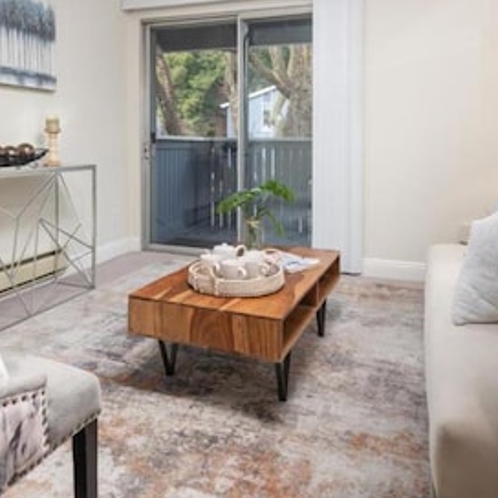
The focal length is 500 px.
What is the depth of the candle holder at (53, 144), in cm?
313.4
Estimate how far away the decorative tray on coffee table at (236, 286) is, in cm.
191.6
